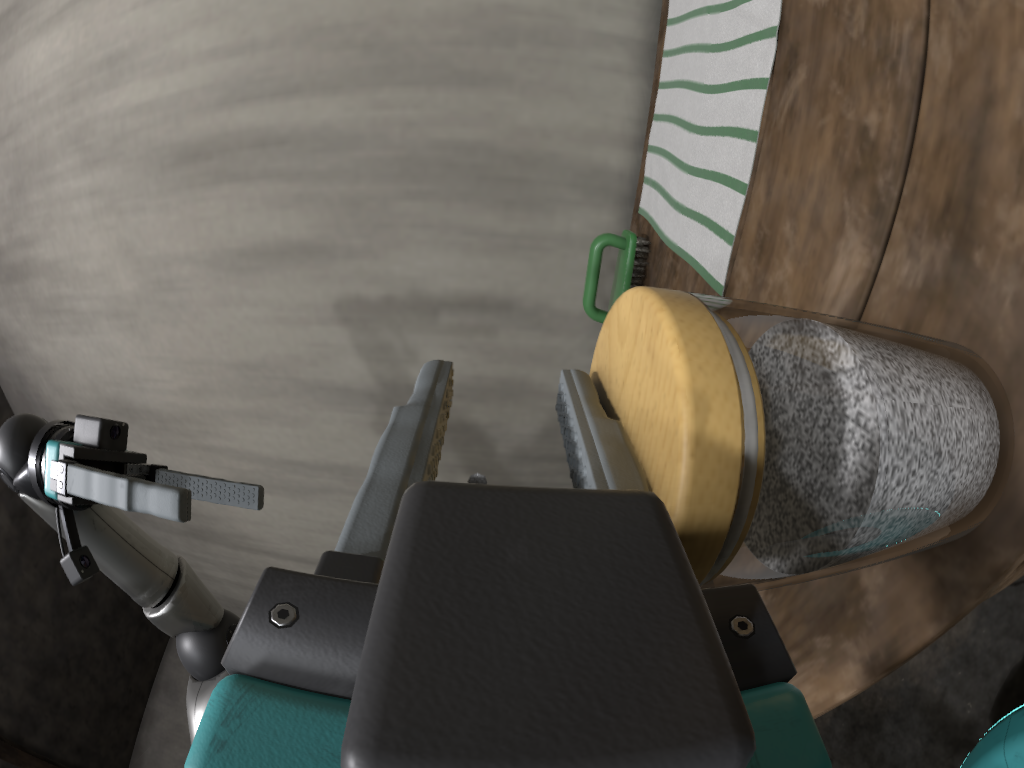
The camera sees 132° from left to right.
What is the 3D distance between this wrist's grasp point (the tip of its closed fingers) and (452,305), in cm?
62.4

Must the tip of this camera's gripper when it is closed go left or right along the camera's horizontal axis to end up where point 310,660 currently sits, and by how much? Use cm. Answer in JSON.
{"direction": "left", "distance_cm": 2.4}

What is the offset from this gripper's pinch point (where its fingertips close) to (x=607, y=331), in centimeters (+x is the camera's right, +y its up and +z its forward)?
(3.6, 1.9, -1.5)

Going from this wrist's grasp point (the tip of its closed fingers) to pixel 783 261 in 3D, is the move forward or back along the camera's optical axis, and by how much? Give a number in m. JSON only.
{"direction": "forward", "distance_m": 0.122}

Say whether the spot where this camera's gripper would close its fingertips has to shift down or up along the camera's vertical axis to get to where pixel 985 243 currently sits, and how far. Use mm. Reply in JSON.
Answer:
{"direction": "up", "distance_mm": 65}

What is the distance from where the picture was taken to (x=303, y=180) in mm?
626

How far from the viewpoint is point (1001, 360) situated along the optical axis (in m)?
0.110

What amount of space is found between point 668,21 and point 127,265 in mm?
1088

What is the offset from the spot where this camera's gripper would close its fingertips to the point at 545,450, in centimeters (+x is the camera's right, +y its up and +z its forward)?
(7.6, -14.6, 80.0)

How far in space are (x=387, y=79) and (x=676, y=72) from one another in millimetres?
416

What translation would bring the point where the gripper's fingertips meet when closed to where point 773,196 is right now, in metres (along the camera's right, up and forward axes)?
(0.214, 0.152, 0.127)

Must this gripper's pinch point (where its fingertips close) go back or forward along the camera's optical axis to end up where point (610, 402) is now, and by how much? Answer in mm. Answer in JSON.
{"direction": "back", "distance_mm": 23}

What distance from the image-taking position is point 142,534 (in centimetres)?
29.6

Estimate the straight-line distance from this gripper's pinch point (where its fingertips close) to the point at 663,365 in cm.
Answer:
7.7

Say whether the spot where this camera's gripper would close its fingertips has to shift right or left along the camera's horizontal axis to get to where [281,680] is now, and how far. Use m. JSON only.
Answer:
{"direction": "left", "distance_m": 0.026}

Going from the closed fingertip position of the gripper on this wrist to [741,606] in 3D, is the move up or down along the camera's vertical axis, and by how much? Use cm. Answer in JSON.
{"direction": "down", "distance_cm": 3.5}

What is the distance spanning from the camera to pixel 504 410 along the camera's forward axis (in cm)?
90.3

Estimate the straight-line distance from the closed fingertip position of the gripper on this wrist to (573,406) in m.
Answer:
0.037

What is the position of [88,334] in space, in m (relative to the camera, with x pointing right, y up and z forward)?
(-1.061, 0.124, 0.751)

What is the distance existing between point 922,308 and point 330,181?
753 millimetres
